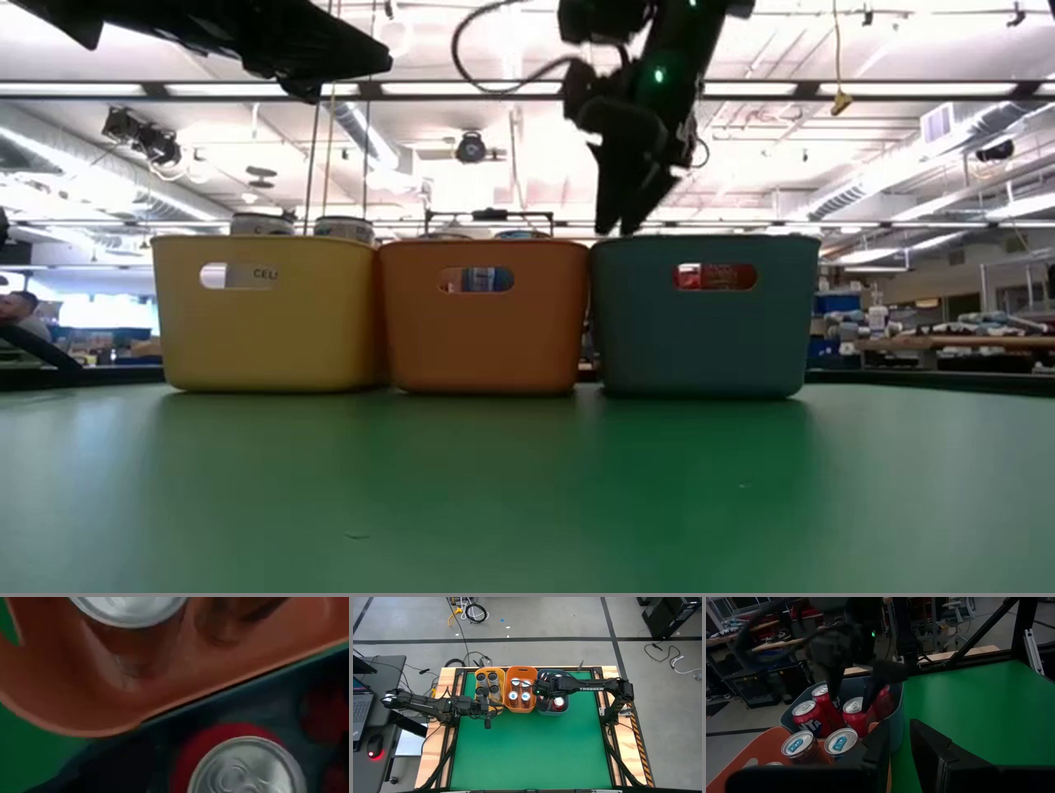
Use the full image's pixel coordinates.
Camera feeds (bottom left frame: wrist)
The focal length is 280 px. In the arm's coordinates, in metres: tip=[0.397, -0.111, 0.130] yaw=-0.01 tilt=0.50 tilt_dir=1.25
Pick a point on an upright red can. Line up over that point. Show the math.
Upright red can: at (236, 788)
Going straight down, the gripper lands at: (229, 738)
Error right in the image ≈ 0.003 m
Error up in the image ≈ -0.023 m
Image right, in the arm's axes = (cos(yaw), sin(yaw)) = (cos(-0.01), sin(-0.01)) = (1.000, -0.010)
Image up, in the arm's axes = (-sin(yaw), cos(yaw)) = (0.010, 1.000)
Move = error right × image right + error up × image up = 0.003 × (1.000, -0.010) + (-0.023) × (0.010, 1.000) = (0.003, -0.023) m
Goal = tip + move = (0.397, -0.111) + (0.003, -0.023) = (0.400, -0.134) m
Length of the move = √(0.003² + (-0.023)²) = 0.023 m
Lined up before the move (within 0.02 m)? 0.023 ≥ 0.02, so no
